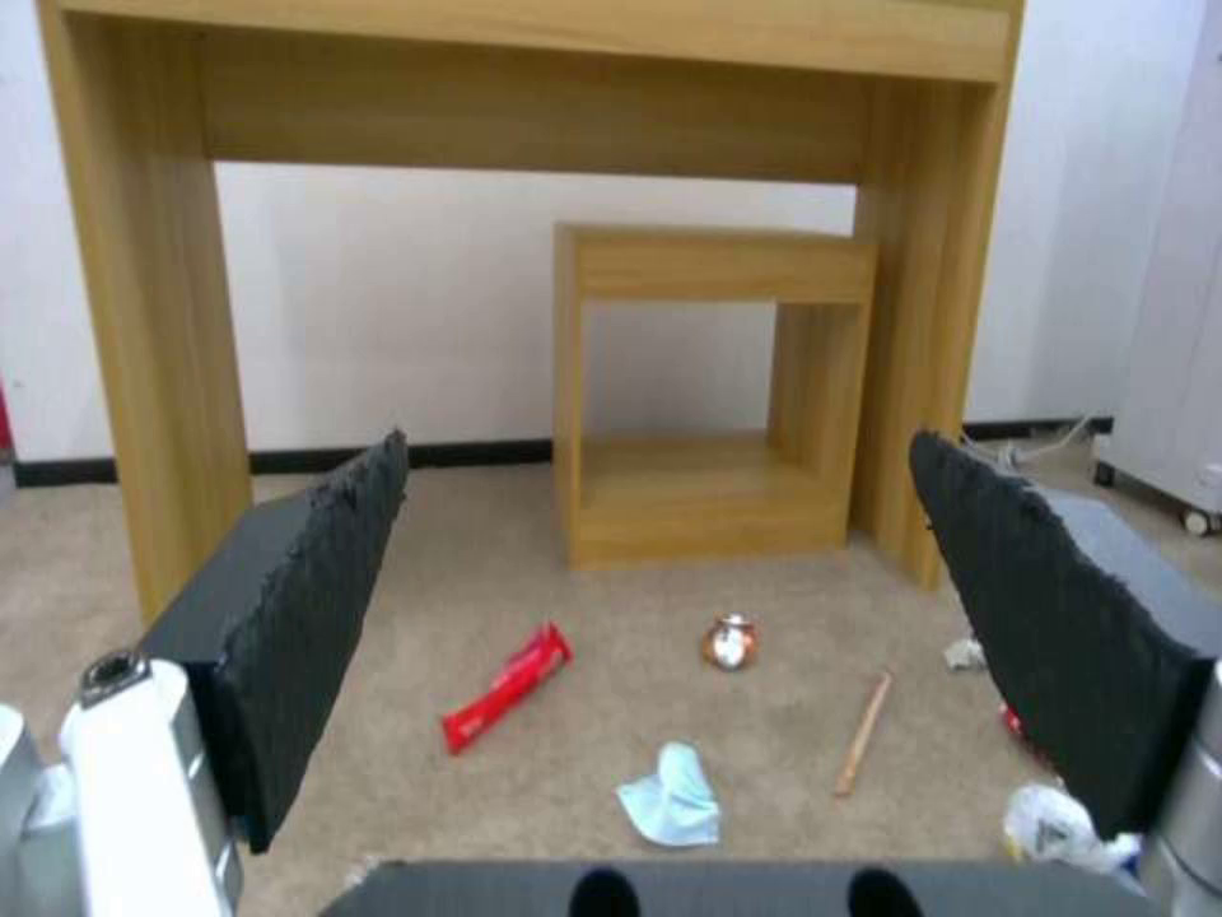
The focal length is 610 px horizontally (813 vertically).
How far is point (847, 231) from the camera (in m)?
1.657
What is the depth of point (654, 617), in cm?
105.9
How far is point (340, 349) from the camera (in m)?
1.492
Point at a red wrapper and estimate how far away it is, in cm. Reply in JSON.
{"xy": [545, 653], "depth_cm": 91.0}
